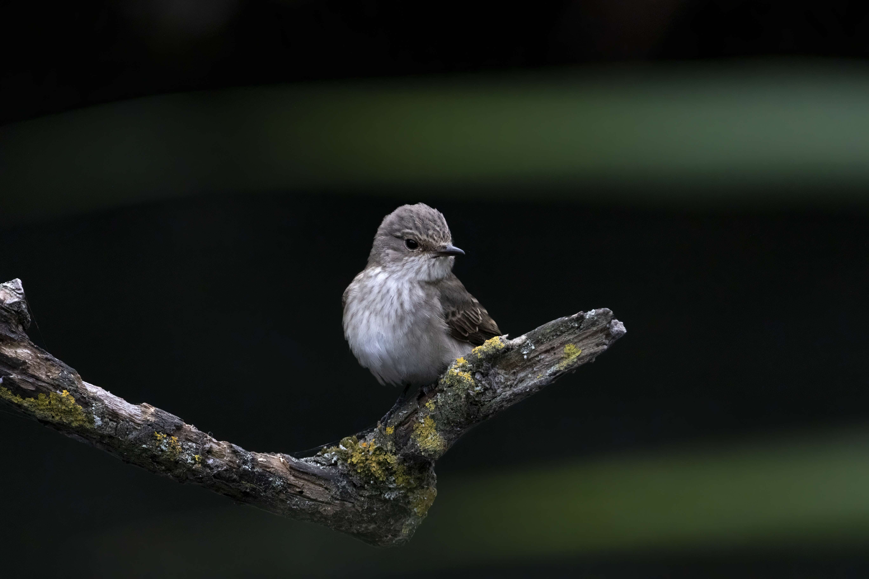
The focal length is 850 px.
the small grey bird located at (412, 302) observed depth - 13.5 inches.
deeper object, the surface at (442, 121) vs the surface at (367, 341) - The surface at (442, 121).
camera range to the surface at (415, 326) - 13.3 inches.
